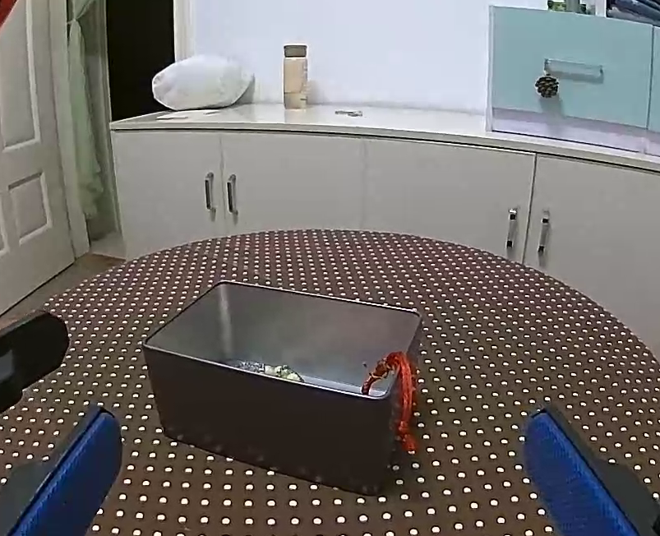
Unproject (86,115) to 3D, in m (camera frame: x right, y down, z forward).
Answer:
(-1.223, -0.772, 2.274)

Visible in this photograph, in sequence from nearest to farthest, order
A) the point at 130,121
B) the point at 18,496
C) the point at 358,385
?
the point at 18,496, the point at 358,385, the point at 130,121

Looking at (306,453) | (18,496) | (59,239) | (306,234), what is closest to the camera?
(18,496)

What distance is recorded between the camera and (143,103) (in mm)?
2315

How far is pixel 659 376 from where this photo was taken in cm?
33.0

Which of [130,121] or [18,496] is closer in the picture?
[18,496]

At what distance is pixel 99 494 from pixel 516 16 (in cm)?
113.9

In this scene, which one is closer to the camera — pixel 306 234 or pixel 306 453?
pixel 306 453

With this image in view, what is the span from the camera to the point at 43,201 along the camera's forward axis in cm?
208.3

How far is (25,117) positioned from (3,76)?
0.239 meters

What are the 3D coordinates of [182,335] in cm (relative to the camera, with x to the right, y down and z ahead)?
(-9.2, 4.2, 30.6)

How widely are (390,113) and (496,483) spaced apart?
1.254 m

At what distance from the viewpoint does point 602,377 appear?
13.26 inches

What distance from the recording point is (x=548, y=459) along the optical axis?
97mm

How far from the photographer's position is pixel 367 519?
0.237m

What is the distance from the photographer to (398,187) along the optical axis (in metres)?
1.108

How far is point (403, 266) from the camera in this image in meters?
0.536

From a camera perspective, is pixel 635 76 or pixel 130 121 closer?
pixel 635 76

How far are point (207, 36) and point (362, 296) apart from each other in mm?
1529

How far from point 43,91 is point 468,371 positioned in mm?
2336

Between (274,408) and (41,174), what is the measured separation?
228.4cm

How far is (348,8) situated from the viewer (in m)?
1.426

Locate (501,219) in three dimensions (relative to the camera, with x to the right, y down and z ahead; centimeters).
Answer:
(36.7, -10.5, 104.1)
